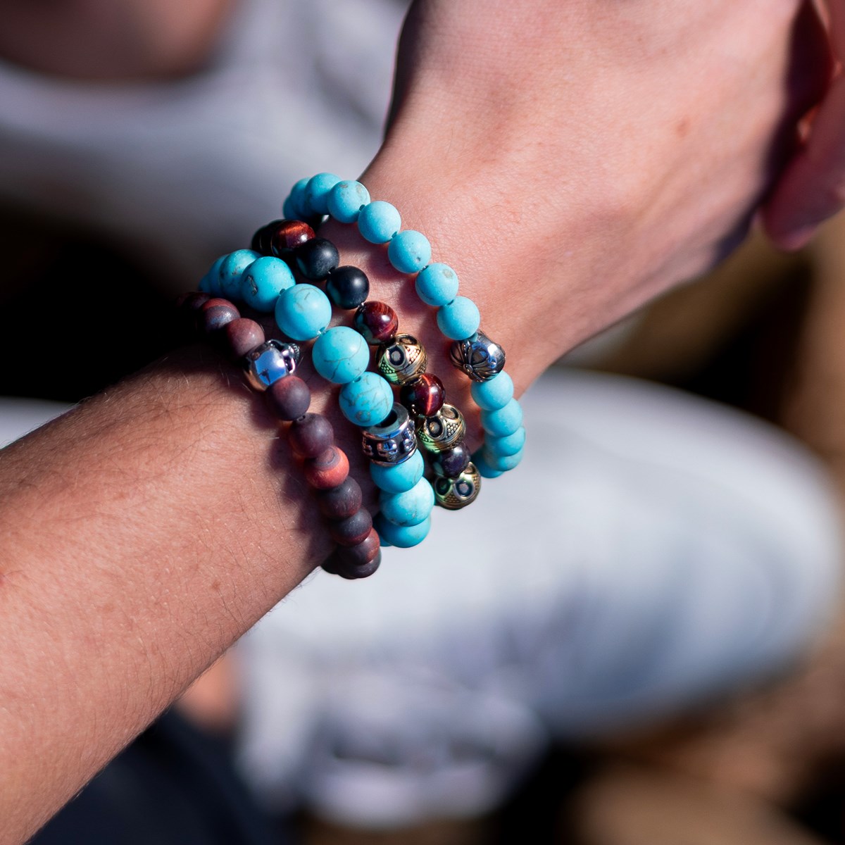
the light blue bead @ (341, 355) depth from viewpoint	21 centimeters
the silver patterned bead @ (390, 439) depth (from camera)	22 centimeters
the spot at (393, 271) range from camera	23 centimeters
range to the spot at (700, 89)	26 centimeters
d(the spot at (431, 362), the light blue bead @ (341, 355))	2 centimeters
